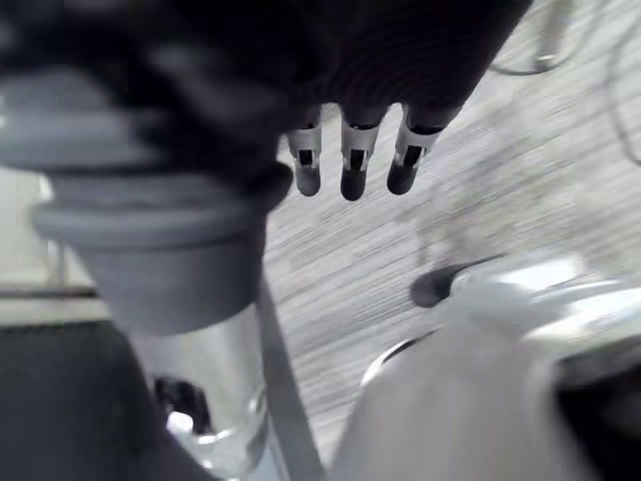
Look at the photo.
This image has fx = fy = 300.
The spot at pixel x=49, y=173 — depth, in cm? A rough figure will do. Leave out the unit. 6
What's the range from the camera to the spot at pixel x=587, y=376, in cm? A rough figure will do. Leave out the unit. 17
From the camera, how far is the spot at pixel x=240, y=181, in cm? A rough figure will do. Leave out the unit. 6
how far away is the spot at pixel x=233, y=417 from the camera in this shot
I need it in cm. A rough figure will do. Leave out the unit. 13
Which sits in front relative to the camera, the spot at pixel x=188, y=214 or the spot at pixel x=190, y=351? spot at pixel x=188, y=214
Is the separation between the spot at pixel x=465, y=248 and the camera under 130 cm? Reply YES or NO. YES
